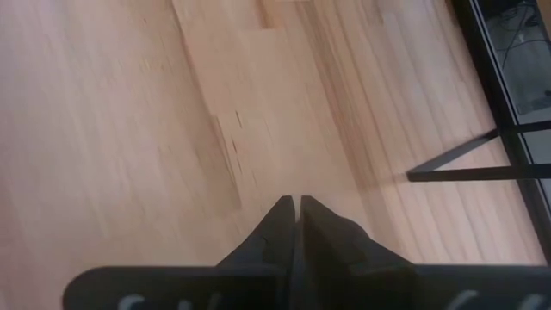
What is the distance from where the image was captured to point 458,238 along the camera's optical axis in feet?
1.026

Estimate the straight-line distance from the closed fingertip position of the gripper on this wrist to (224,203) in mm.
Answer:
106

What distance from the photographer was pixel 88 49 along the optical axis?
0.597ft

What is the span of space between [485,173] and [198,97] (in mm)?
243

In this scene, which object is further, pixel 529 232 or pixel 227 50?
pixel 529 232

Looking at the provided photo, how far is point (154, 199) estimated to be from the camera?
18.4 centimetres

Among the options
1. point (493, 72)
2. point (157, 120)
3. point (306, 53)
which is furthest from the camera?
point (493, 72)

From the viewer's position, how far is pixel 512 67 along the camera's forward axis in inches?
14.71

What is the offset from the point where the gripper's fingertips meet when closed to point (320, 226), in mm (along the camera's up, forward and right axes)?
(-1, -32, 3)

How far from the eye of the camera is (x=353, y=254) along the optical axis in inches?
2.45

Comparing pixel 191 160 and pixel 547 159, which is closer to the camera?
pixel 191 160

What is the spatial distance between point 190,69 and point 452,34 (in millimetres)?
363

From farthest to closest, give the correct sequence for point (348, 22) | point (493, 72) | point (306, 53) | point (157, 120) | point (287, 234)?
point (493, 72)
point (348, 22)
point (306, 53)
point (157, 120)
point (287, 234)

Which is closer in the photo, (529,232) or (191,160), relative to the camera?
(191,160)

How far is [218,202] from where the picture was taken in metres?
0.202

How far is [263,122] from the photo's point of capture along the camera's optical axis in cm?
23.0

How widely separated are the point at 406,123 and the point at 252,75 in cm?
18.4

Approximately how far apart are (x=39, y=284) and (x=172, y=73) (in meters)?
0.151

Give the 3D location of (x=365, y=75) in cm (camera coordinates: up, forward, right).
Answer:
(8.5, 29.1, 9.7)

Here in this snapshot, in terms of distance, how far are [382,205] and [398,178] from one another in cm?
3.6

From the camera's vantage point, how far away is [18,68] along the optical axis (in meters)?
0.164

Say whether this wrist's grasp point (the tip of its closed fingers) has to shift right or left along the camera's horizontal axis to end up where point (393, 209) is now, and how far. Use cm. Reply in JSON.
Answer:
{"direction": "right", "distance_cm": 11.0}

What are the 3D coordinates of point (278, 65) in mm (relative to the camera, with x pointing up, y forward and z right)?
(80, 245, 5)

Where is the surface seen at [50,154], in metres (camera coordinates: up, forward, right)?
(0.001, 0.164, -0.132)

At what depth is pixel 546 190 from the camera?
37.8 centimetres

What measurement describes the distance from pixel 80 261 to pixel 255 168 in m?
0.125

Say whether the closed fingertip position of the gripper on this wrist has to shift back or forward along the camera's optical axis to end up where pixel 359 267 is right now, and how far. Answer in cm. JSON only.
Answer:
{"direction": "back", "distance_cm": 5.3}
